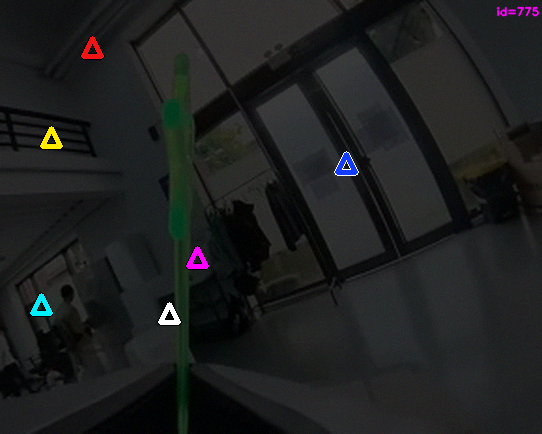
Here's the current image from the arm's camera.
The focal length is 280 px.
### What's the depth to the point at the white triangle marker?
10.6 ft.

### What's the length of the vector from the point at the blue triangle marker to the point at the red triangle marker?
13.3 ft.

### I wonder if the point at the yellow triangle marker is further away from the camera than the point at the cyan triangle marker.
No.

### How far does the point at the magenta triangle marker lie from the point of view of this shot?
11.0 ft.

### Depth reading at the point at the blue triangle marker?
10.4 ft.

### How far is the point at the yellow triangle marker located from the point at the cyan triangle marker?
13.0 ft.

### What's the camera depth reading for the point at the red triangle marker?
11.2 ft.

